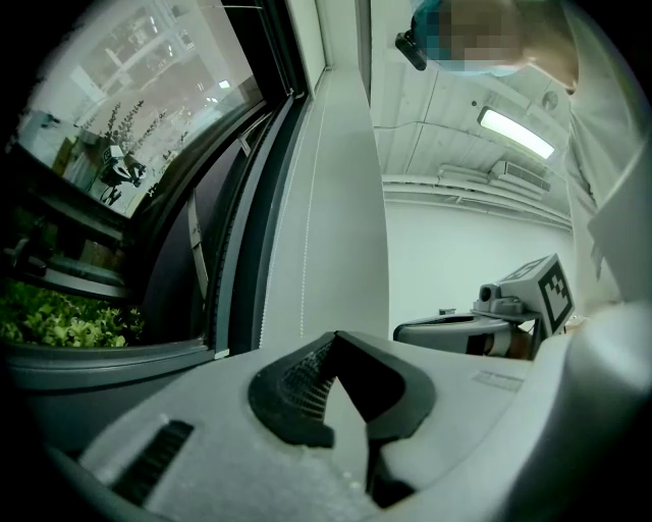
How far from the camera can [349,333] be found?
0.327ft

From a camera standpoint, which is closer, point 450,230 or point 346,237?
point 346,237

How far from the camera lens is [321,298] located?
26.6cm

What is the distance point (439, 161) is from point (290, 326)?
2.282m

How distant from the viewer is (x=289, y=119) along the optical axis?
1.235 ft

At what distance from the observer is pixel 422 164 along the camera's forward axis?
61.46 inches

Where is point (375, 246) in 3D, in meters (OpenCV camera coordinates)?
(0.086, -0.025, 0.274)

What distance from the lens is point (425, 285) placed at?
158.2 cm

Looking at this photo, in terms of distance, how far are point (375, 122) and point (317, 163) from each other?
126.3 centimetres

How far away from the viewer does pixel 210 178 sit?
0.348 meters

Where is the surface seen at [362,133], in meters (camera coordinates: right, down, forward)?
(0.095, -0.360, 0.358)

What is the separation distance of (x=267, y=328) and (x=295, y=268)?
12.7cm

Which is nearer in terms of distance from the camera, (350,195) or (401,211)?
(350,195)

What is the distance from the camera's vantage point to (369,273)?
264mm

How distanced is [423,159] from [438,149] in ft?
0.725

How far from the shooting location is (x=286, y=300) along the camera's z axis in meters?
0.274

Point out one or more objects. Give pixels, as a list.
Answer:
- chain [305,277]
